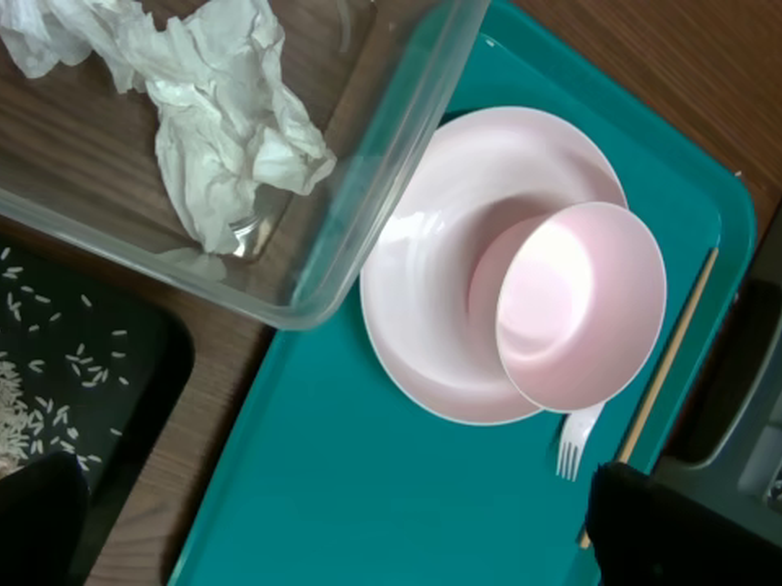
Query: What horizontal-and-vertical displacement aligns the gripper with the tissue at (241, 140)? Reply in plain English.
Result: Aiming the tool tip at the tissue at (241, 140) without moving forward requires 0.047 m left and 0.026 m up.
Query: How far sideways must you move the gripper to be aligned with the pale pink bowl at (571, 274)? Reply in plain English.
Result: Relative to the jaws, the side-to-side position of the pale pink bowl is 0.150 m right.
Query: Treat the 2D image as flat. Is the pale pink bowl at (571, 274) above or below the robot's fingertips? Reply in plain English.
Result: In the 2D image, the pale pink bowl at (571, 274) is above the robot's fingertips.
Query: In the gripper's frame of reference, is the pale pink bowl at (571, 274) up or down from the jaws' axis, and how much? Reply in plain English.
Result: The TCP, moving up or down in gripper coordinates to center on the pale pink bowl at (571, 274), needs to go 0.067 m down.
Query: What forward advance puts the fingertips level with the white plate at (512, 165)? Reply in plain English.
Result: The gripper's remaining advance to be level with the white plate is 0.248 m.
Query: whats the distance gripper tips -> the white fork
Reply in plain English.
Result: The separation between the fingertips and the white fork measures 0.329 m.
